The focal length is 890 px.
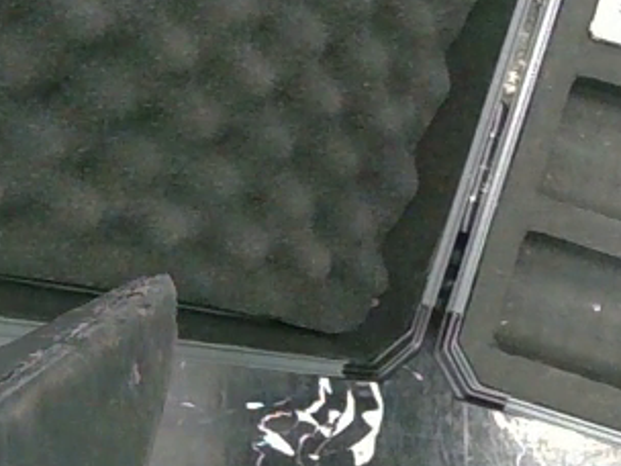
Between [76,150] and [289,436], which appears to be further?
[289,436]

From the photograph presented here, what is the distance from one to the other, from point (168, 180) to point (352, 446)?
0.476ft

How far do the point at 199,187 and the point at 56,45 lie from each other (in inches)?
2.06

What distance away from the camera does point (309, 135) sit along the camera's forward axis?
0.861 feet

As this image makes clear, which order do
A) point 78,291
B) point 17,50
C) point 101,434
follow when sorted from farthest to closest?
point 78,291 → point 17,50 → point 101,434

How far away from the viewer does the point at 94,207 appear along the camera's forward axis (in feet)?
0.763

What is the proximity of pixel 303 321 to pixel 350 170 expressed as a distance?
0.048 metres

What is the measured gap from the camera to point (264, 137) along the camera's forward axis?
25.4 centimetres

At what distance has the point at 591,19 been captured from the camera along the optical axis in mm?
267

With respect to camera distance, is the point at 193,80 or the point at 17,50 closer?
the point at 17,50

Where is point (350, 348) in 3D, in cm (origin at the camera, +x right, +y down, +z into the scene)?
(1.3, 3.5, 27.1)

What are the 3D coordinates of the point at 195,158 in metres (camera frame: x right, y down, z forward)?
(-0.030, -0.020, 0.247)

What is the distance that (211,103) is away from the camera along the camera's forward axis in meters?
0.244

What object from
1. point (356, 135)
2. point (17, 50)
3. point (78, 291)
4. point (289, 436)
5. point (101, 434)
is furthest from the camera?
point (289, 436)

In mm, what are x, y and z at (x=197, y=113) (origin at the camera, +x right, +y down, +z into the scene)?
(-29, -32, 240)

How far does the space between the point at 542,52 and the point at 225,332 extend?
0.129m

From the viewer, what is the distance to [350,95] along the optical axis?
266mm

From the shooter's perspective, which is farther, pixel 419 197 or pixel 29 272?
pixel 419 197

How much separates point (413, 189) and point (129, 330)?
15.7cm

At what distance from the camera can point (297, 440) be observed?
0.344 meters

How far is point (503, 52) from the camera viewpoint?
26.8 centimetres

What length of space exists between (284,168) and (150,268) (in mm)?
48

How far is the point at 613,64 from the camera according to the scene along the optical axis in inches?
10.45
